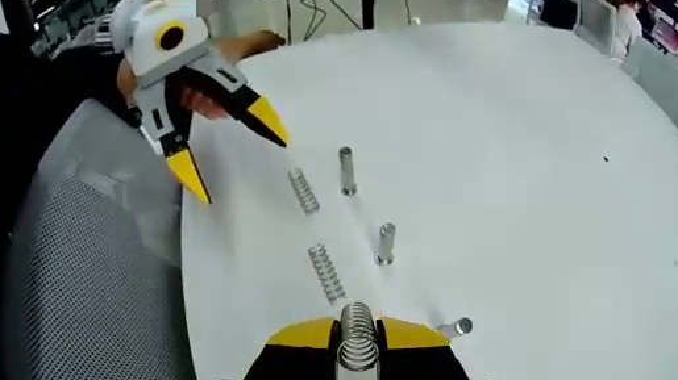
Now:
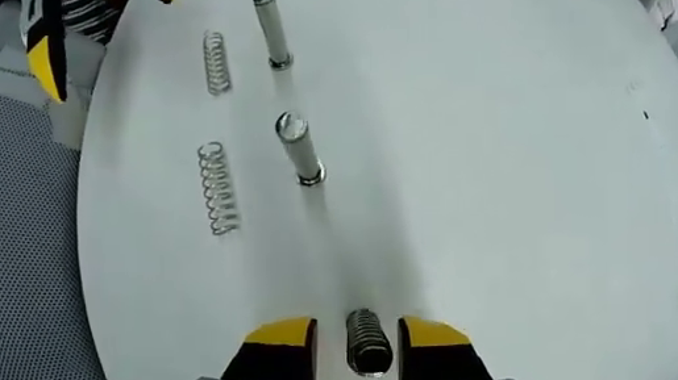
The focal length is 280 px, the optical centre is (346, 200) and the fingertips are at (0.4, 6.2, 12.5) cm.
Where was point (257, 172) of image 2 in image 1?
[350, 262]
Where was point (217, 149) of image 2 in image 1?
[321, 248]
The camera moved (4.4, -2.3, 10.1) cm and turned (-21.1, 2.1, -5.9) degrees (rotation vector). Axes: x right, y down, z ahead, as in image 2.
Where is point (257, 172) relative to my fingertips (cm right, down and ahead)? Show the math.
In image 1: (350, 262)
Lens distortion: small
Without the rotation = (350, 262) rotated by (21.1, -2.1, 5.9) degrees = (339, 157)
Shift in x = 339 - 257 = 82 px
Pixels from centre = 339 - 346 = -7 px
Depth = (focal length * move right - pixels from centre * move ahead) / shift = (280 * 4.4 - (-7) * 10.1) / 82 = (1232 - (-70.7)) / 82 = 1302.7 / 82 = 15.9 cm
Right of the camera: about -5.3 cm
Down from the camera: about -1.7 cm
From the fingertips = (right, down, depth) - fingertips = (-5.3, -1.7, 15.9) - (0.4, 6.2, 12.5) = (-5.7, -7.9, 3.4) cm
Between the fingers? no
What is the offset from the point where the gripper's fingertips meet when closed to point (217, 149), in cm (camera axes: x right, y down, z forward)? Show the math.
In image 1: (321, 248)
Lens distortion: too large to triangulate
Estimated depth: about 15.5 cm
Right of the camera: about -7.8 cm
Down from the camera: about -3.1 cm
From the fingertips = (right, down, depth) - fingertips = (-7.8, -3.1, 15.5) - (0.4, 6.2, 12.5) = (-8.2, -9.3, 3.0) cm
Between the fingers? no
